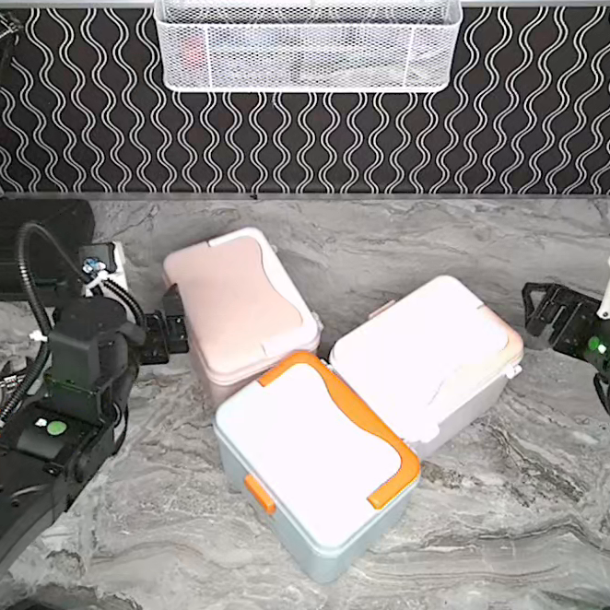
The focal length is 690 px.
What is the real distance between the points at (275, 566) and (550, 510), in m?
0.361
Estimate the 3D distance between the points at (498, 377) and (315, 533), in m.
0.308
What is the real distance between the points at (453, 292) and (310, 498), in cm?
34.2
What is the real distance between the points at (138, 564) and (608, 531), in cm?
59.0
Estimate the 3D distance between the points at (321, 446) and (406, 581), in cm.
21.3
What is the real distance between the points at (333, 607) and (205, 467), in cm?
23.7
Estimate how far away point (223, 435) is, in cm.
79.7
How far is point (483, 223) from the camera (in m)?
1.201
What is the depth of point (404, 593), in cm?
82.2
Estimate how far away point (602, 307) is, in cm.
74.8
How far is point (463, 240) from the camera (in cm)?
118.3
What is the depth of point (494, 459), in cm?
92.9
